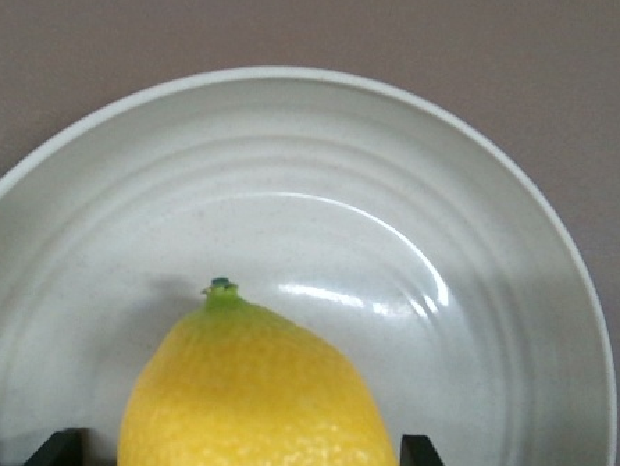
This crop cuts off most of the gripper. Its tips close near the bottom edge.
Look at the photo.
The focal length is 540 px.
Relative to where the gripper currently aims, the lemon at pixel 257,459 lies 0.7 cm to the right and 3.0 cm up.
